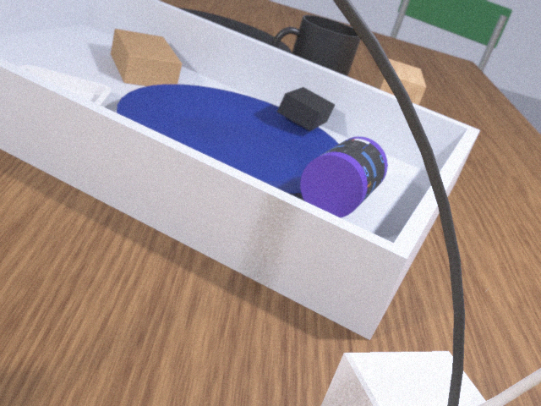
In camera coordinates, the bottle near 344,176 has a depth of fifty-five centimetres.
The point at 79,63 lies at roughly eighty-one centimetres from the camera.
Looking at the point at 98,341 and the box near 305,108, the one further back is the box near 305,108.
The distance between the lens and the plate near 230,129 is seventy-four centimetres.
Between the point at 400,211 and the point at 354,101, the nearer to the camera turns out to be the point at 400,211.
